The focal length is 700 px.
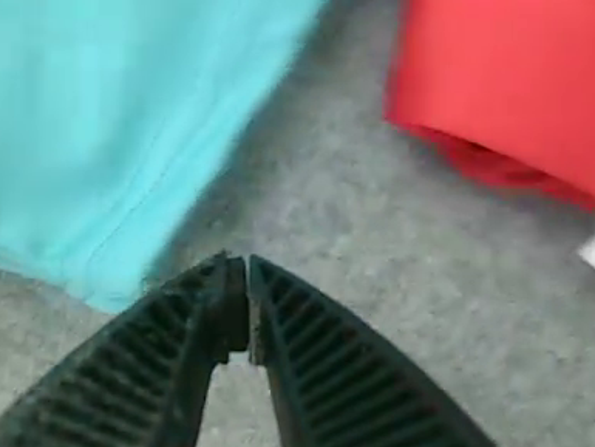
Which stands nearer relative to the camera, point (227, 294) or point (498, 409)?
point (227, 294)

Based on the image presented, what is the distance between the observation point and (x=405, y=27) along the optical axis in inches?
6.95

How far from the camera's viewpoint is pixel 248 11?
17.2 cm

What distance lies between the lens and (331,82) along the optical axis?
0.630 ft

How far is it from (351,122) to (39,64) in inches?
3.28

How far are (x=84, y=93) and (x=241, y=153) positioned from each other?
0.04 m

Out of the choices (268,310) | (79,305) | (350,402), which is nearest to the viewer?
(350,402)

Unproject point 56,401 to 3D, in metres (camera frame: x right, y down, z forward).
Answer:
(-0.032, 0.023, 0.094)

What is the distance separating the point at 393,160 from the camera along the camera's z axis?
0.655 ft

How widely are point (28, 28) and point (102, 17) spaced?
0.02 m

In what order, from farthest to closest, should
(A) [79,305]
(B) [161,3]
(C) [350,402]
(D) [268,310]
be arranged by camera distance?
(A) [79,305]
(B) [161,3]
(D) [268,310]
(C) [350,402]

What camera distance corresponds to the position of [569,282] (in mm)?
216

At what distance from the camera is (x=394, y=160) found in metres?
0.20

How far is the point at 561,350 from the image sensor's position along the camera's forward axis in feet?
0.73

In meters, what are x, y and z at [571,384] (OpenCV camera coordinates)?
(0.085, 0.050, 0.225)

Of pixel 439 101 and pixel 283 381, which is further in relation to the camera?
pixel 439 101

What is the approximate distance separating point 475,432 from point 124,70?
0.12 m

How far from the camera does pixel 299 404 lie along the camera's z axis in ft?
0.32

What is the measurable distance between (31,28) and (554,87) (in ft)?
0.43

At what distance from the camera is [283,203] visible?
19.9cm

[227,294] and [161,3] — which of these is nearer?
[227,294]

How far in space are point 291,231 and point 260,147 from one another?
0.085ft

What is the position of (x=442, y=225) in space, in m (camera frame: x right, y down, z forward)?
(0.042, 0.000, 0.206)
